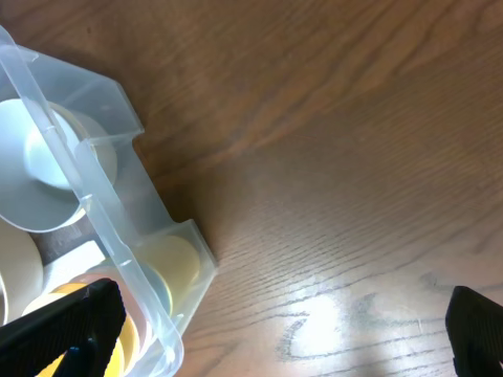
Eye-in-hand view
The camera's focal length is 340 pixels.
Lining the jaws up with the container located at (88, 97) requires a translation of 17.9 cm to the left and 1.6 cm up.
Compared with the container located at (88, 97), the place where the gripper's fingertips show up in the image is lower.
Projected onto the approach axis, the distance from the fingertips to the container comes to 24.6 cm.
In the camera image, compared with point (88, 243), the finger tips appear lower.
